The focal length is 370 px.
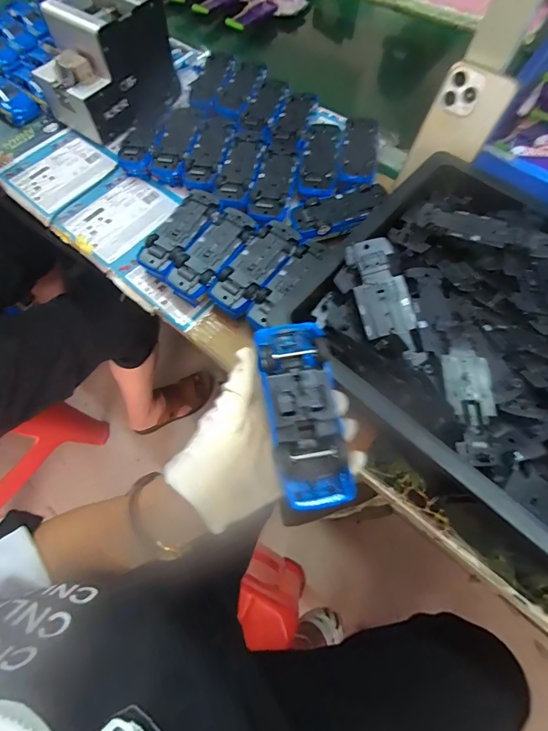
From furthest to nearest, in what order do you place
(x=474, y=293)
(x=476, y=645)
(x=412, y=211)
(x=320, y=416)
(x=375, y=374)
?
1. (x=476, y=645)
2. (x=412, y=211)
3. (x=474, y=293)
4. (x=375, y=374)
5. (x=320, y=416)

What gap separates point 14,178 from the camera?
530 mm

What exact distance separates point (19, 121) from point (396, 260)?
661 millimetres

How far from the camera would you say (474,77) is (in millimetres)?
398

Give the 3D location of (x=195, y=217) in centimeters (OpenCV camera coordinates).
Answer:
(-10.1, -19.3, 45.2)

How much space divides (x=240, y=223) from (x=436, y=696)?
64.9cm

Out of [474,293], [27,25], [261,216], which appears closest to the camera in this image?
[474,293]

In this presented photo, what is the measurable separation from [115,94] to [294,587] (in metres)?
1.013

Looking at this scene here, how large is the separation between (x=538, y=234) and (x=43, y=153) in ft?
2.286

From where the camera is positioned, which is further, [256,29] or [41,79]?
[256,29]

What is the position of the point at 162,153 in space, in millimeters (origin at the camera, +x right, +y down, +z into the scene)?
(-160, -308, 495)

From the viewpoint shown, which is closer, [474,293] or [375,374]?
[375,374]

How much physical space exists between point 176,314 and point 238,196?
178mm

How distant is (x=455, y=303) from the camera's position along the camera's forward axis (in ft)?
1.223

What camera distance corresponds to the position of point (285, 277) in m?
0.424

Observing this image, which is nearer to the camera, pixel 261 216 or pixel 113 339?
pixel 261 216

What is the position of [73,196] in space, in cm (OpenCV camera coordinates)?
(-30.1, -25.7, 51.7)

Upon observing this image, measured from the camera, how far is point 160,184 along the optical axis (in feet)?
1.716

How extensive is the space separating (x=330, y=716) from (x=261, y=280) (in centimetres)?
55.5

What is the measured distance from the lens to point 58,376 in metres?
0.672

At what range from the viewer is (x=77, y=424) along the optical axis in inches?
38.12

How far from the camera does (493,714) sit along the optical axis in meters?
0.521

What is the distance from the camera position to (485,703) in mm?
527
